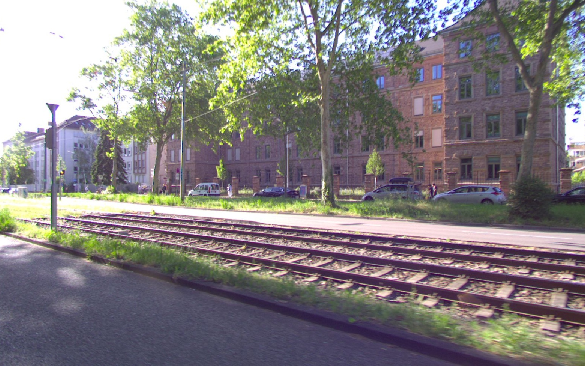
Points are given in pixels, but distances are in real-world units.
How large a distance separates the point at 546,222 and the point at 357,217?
778 centimetres

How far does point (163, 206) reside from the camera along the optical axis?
104 ft

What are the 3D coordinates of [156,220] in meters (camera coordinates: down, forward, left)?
(1.72, 17.50, 6.51)

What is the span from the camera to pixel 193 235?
1208 centimetres

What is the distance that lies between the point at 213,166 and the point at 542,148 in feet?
157

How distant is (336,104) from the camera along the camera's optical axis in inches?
988

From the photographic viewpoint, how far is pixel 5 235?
1092cm

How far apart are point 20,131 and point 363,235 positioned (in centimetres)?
4752

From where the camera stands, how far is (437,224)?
646 inches

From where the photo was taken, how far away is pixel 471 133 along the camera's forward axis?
120 feet

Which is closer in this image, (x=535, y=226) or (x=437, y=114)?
(x=535, y=226)

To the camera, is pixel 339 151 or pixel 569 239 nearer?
pixel 569 239

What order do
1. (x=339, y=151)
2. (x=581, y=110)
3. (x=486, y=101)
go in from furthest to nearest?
(x=486, y=101), (x=339, y=151), (x=581, y=110)

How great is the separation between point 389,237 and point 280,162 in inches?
1893

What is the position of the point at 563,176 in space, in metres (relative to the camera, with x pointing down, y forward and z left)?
(-0.48, 28.02, -19.45)

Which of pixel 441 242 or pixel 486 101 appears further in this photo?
pixel 486 101

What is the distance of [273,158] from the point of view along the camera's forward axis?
5888 cm

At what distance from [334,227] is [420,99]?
3576 centimetres

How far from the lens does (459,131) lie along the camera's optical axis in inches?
1464

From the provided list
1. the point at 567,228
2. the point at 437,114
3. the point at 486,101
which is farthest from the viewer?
the point at 437,114

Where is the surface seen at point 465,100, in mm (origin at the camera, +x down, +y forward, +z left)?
(-7733, 36836, -16501)

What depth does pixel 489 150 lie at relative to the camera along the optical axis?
3545 centimetres

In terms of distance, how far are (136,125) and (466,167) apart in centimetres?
3302
